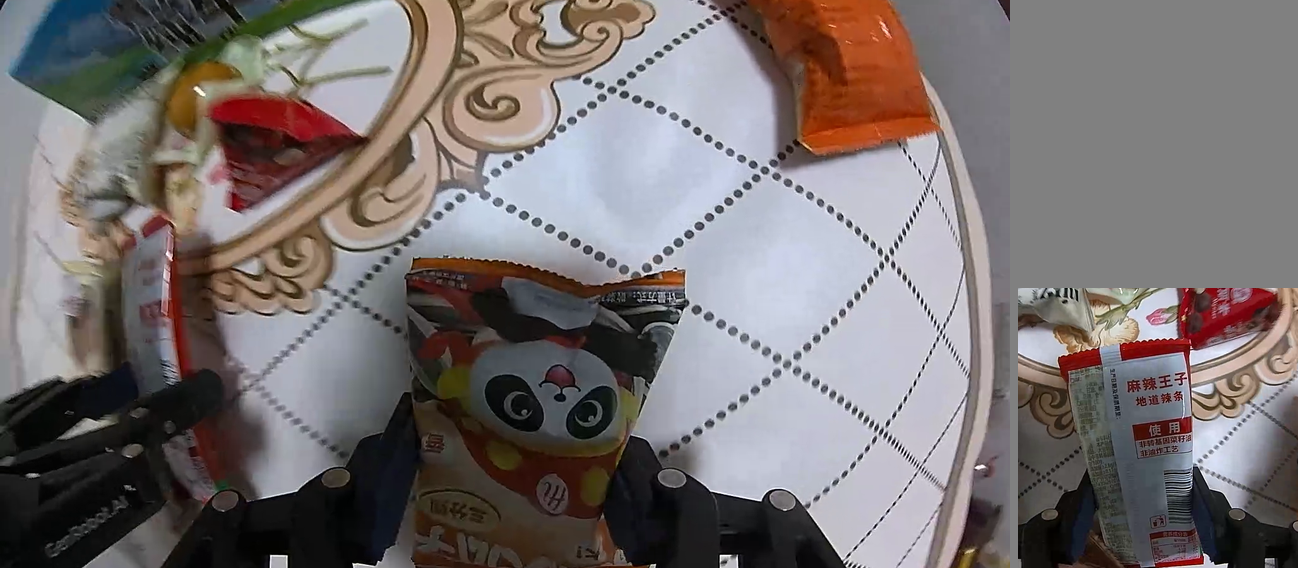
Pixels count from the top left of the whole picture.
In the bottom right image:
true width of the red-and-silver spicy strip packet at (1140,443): 4.6 cm
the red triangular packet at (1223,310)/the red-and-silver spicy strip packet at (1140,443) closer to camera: the red-and-silver spicy strip packet
